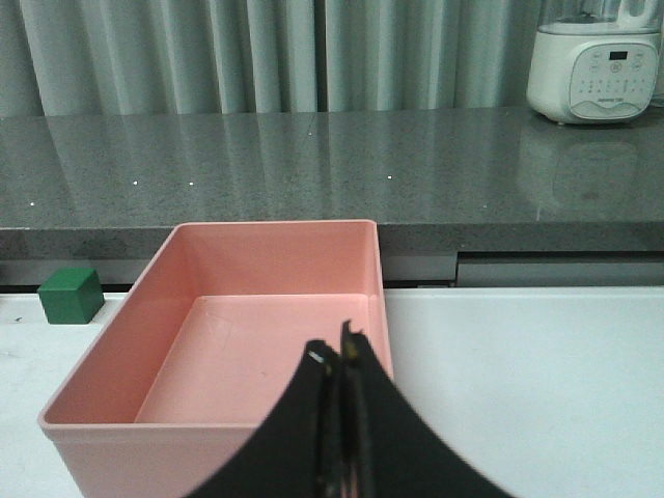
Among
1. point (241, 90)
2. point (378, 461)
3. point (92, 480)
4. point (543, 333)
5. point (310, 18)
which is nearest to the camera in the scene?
point (378, 461)

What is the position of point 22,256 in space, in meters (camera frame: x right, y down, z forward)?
(-0.391, 0.025, 0.658)

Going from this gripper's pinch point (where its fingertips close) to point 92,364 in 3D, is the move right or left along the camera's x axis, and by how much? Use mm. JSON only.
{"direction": "left", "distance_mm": 188}

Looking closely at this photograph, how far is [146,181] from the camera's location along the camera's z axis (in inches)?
31.24

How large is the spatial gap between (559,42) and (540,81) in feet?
0.284

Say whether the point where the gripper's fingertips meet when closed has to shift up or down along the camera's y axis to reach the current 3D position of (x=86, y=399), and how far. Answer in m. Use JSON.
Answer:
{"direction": "down", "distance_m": 0.092}

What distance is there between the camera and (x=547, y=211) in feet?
2.086

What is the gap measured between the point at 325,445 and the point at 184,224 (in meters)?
0.562

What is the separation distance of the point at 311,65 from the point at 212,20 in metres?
0.238

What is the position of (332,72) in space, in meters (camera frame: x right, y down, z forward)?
(0.009, -0.378, 1.173)

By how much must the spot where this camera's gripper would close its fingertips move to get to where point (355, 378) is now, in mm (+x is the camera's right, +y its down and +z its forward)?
(2, -6, -23)

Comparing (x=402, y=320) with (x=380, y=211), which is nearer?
(x=402, y=320)

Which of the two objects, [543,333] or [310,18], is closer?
[543,333]

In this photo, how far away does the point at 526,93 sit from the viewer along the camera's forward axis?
3.915 feet

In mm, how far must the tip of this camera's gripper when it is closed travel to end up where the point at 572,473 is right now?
379

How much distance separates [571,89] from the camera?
935 mm

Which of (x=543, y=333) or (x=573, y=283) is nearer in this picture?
(x=543, y=333)

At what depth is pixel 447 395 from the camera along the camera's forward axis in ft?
1.596

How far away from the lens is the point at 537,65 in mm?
1008

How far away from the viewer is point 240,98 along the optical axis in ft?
4.023

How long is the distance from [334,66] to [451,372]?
0.844 meters

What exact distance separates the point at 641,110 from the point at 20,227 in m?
1.026

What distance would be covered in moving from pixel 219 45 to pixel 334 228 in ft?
2.424

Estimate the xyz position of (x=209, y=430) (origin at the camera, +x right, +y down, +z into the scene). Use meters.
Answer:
(-0.077, 0.124, 0.331)

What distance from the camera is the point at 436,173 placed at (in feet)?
2.568

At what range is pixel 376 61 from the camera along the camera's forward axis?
1167 millimetres

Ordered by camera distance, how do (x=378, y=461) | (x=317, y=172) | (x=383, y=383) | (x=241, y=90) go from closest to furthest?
1. (x=378, y=461)
2. (x=383, y=383)
3. (x=317, y=172)
4. (x=241, y=90)
